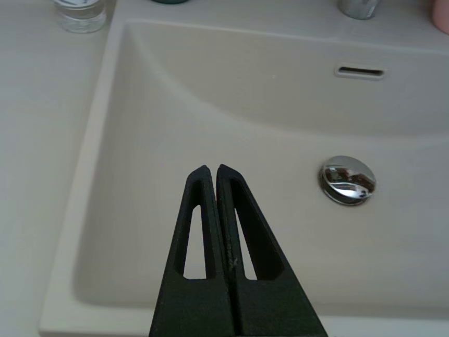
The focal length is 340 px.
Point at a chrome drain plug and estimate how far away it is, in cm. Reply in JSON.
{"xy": [347, 179], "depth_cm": 42.4}
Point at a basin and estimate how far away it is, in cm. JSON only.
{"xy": [215, 120], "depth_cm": 45.2}
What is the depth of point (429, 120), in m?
0.46
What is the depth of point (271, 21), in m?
0.40
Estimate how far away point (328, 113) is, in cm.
45.5
